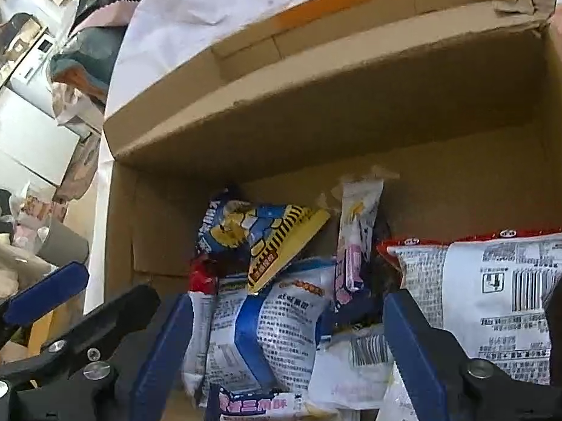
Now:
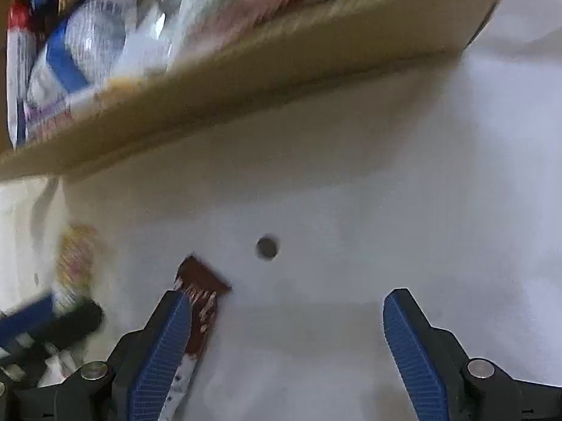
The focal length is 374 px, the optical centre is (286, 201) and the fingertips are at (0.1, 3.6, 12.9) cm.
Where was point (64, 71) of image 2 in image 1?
[251, 357]
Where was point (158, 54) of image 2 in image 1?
[353, 396]
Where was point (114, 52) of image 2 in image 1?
[304, 359]
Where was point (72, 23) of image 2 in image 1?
[263, 318]
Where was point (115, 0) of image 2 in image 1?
[303, 298]
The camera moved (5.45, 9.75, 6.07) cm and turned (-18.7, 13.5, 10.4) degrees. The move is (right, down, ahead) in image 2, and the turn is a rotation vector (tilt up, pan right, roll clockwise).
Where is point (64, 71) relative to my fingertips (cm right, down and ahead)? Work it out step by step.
In image 1: (251, 357)
Lens distortion: too large to triangulate
Depth by eye ≈ 16.1 cm
Right of the camera ≈ -11.6 cm
Down from the camera ≈ -6.8 cm
Offset = (right, down, depth) - fingertips = (-11.6, -6.8, 16.1) - (0.1, 3.6, 12.9) = (-11.7, -10.4, 3.2) cm
If I closed now, would that point be between the fingertips? no
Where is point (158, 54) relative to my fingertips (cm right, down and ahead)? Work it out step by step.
In image 1: (353, 396)
Lens distortion: too large to triangulate
Depth by eye ≈ 14.2 cm
Right of the camera ≈ -5.4 cm
Down from the camera ≈ -6.2 cm
Offset = (right, down, depth) - fingertips = (-5.4, -6.2, 14.2) - (0.1, 3.6, 12.9) = (-5.5, -9.8, 1.3) cm
If I closed now, would that point be between the fingertips? no
